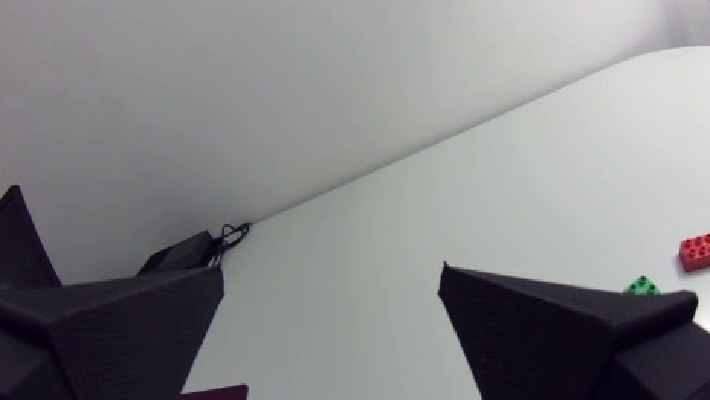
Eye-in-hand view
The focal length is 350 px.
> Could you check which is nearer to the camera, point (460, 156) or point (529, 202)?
I'd say point (529, 202).
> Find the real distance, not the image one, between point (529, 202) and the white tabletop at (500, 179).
~9.8 cm
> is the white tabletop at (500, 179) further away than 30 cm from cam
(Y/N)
Y
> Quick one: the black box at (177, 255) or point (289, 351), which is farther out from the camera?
the black box at (177, 255)
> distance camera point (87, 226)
It's roughly 88.8 cm from the lens.
